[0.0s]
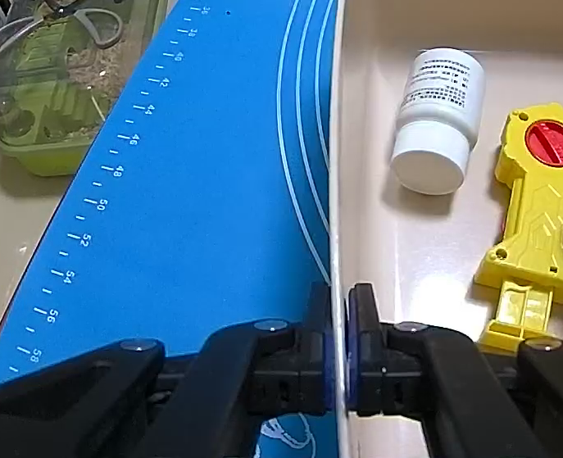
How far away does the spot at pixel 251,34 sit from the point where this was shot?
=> About 33.8 centimetres
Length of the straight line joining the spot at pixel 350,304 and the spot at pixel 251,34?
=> About 24.3 centimetres
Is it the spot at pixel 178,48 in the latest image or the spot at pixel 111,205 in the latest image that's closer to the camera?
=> The spot at pixel 111,205 in the latest image
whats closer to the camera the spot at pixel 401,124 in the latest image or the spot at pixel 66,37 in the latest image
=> The spot at pixel 401,124 in the latest image
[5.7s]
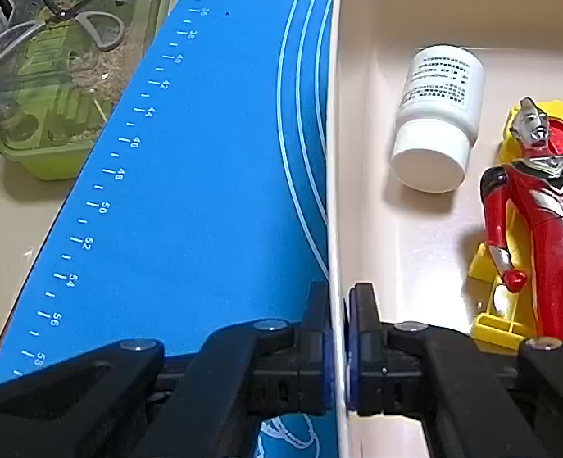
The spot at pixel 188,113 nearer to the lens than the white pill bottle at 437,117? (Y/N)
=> N
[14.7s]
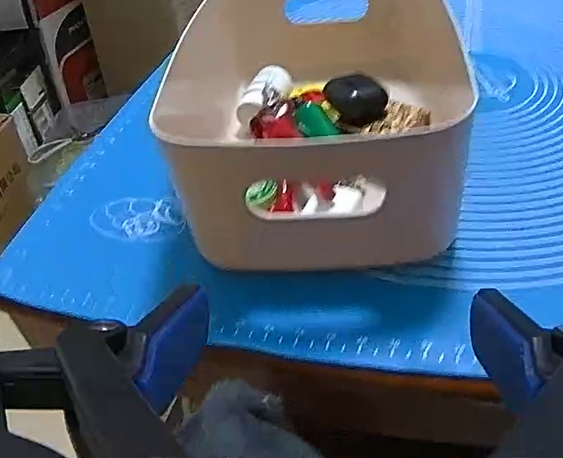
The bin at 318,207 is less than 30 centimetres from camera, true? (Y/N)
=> N
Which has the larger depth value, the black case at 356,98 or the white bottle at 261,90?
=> The white bottle
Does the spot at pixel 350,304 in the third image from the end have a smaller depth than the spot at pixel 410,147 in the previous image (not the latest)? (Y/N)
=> Y
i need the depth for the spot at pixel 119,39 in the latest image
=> About 131.0 centimetres
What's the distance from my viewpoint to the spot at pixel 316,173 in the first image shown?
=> About 28.9 centimetres
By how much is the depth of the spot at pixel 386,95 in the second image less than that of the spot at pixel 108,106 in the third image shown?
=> 89.5 centimetres
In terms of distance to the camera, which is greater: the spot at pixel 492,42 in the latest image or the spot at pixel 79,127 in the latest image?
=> The spot at pixel 79,127 in the latest image
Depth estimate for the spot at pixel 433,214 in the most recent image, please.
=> About 37.3 centimetres
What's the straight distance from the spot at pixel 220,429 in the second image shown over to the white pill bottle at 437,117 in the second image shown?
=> About 20.8 centimetres
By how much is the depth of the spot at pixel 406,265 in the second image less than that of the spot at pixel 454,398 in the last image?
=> 9.3 centimetres
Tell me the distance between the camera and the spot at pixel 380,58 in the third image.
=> About 59.1 centimetres
